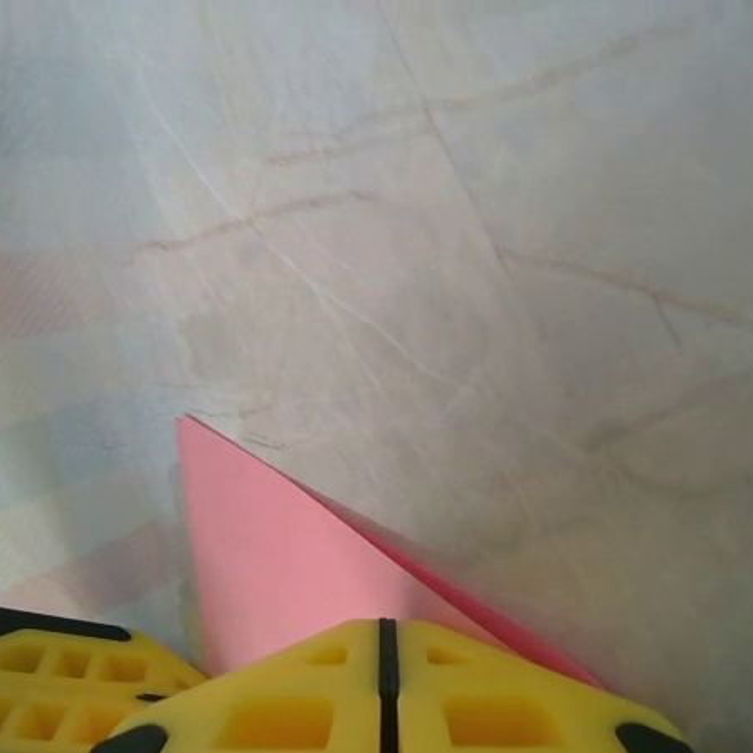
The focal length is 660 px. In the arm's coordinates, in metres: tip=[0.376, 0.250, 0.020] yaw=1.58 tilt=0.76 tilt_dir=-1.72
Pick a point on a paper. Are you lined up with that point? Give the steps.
Paper: pixel (269, 538)
Spot straight below the gripper: (424, 628)
Error right in the image ≈ -0.037 m
Error up in the image ≈ 0.000 m
Image right, in the arm's axes = (cos(yaw), sin(yaw)) = (cos(1.58), sin(1.58)) = (-0.009, 1.000)
Image up, in the arm's axes = (-sin(yaw), cos(yaw)) = (-1.000, -0.009)
Move = error right × image right + error up × image up = -0.037 × (-0.009, 1.000) + 0.000 × (-1.000, -0.009) = (0.000, -0.037) m
Goal = tip + move = (0.376, 0.250) + (0.000, -0.037) = (0.376, 0.213) m
Distance to move = √(0.000² + (-0.037)²) = 0.037 m
Lined up (within 0.02 m)? 0.037 ≥ 0.02, so no
